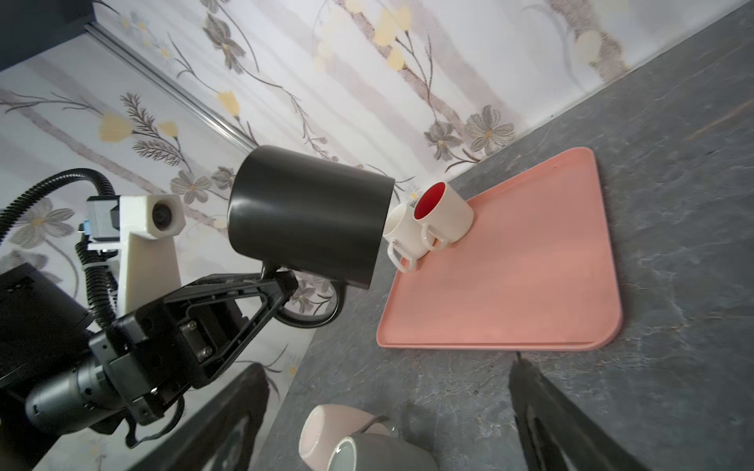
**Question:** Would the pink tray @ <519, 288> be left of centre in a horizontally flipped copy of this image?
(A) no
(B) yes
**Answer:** B

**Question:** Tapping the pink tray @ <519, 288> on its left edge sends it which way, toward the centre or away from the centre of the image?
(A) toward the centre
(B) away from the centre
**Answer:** B

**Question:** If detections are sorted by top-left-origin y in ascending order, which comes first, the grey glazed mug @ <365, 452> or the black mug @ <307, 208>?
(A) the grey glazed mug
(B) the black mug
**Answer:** B

